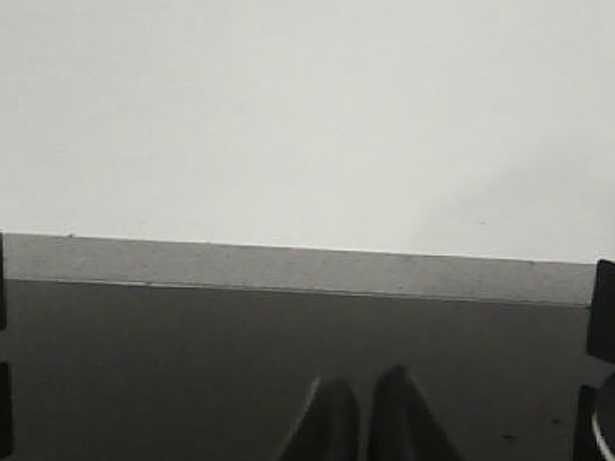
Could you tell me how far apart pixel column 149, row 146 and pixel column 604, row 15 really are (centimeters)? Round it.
roughly 32 centimeters
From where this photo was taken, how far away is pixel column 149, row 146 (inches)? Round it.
roughly 22 inches
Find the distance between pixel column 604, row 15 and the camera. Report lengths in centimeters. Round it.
roughly 53 centimeters
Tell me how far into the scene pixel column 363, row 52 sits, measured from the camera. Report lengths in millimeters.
roughly 542 millimeters
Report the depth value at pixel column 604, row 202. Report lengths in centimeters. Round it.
roughly 57 centimeters
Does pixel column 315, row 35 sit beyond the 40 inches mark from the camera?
no
